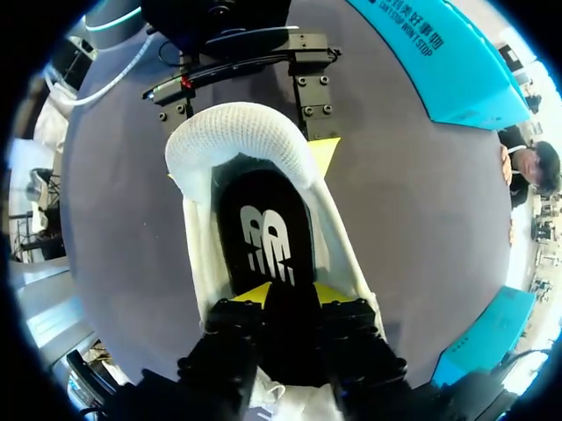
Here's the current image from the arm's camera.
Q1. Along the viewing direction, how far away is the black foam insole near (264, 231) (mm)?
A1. 112 mm

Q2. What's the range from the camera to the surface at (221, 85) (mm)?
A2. 149 mm

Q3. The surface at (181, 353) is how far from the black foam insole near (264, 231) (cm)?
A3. 21.1 cm

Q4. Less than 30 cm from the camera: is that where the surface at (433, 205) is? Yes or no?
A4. Yes

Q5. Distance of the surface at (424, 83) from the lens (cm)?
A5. 15.1 cm

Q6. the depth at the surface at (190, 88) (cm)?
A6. 8.5 cm

